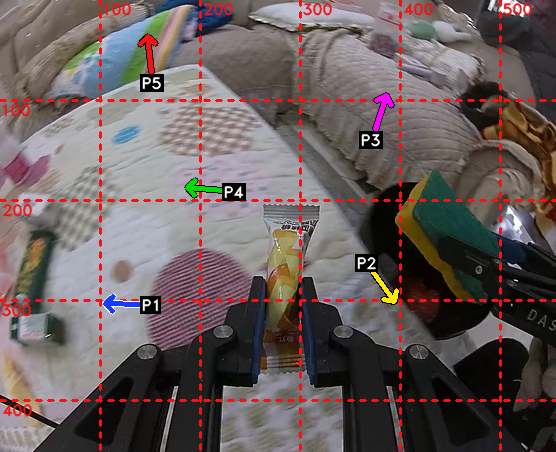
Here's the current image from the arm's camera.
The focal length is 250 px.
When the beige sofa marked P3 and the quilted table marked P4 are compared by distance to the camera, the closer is the quilted table.
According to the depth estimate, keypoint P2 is 18.4 centimetres from the camera.
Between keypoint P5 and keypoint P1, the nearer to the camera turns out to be keypoint P1.
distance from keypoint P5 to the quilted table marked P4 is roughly 86.9 centimetres
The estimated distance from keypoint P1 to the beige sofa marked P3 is 85.0 centimetres.
